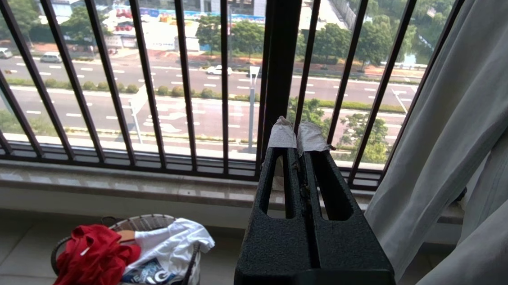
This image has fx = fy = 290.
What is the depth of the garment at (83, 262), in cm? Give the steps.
Physical span ≈ 16.9 cm
Edge pixels: (63, 250), (117, 283)
Apparent span = √((117 - 63)² + (283 - 250)²) = 63 px
Depth = focal length × physical span / apparent span = 290 × 16.9 / 63 = 77.8 cm
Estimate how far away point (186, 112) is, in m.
1.023
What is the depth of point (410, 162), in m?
0.610
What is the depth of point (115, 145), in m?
1.193
